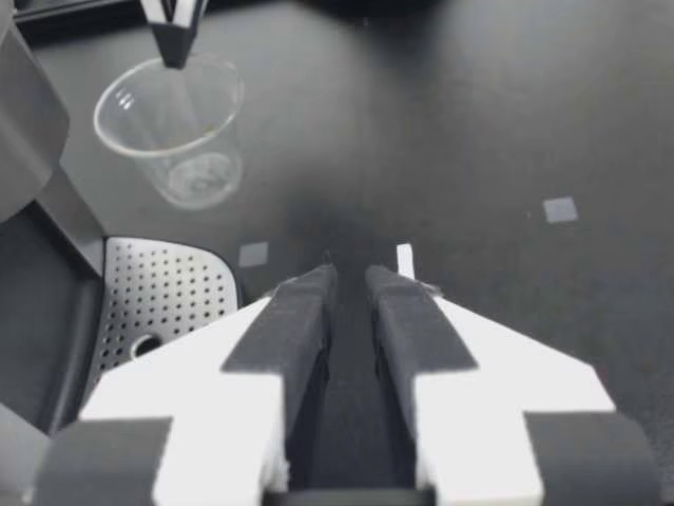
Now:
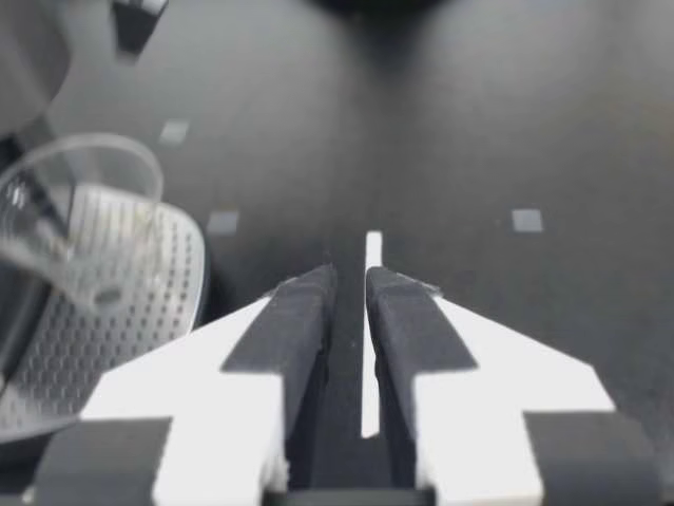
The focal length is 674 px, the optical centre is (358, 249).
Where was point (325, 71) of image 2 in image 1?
[339, 83]
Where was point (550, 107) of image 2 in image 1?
[573, 86]
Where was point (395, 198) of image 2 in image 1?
[421, 206]
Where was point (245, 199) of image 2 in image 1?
[273, 227]
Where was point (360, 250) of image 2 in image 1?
[391, 261]
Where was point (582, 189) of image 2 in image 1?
[616, 170]
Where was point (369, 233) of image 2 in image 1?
[399, 243]
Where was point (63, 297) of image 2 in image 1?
[106, 352]
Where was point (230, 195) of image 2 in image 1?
[258, 226]
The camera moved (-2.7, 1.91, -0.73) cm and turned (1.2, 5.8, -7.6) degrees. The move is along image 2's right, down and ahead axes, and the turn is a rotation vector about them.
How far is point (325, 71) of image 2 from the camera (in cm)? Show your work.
In image 1: (339, 83)
Lens distortion: small
With the camera's turn undone = (339, 83) rotated by (-1.2, -5.8, 7.6) degrees = (292, 91)
Parallax in x = 292 - 325 = -33 px
Pixels from centre = 292 - 358 = -66 px
Depth = (focal length * move right - pixels from centre * move ahead) / parallax = (674 * (-2.7) - (-66) * (-0.73)) / (-33) = (-1819.8 - 48.18) / (-33) = -1867.98 / (-33) = 56.6 cm
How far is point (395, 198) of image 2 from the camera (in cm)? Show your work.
In image 1: (421, 206)
Lens distortion: small
With the camera's turn undone = (421, 206) rotated by (-1.2, -5.8, 7.6) degrees = (357, 224)
Parallax in x = 357 - 395 = -38 px
Pixels from centre = 357 - 358 = -1 px
Depth = (focal length * move right - pixels from centre * move ahead) / parallax = (674 * (-2.7) - (-1) * (-0.73)) / (-38) = (-1819.8 - 0.73) / (-38) = -1820.53 / (-38) = 47.9 cm
